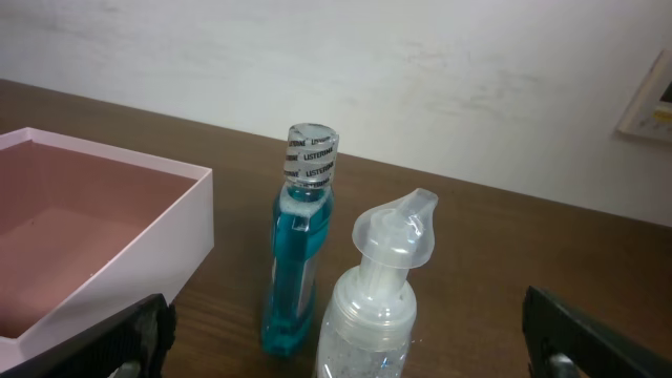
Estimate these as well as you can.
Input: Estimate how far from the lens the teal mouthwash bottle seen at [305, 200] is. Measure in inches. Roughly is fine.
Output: 8 inches
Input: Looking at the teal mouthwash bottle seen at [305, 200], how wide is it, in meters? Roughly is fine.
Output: 0.03 meters
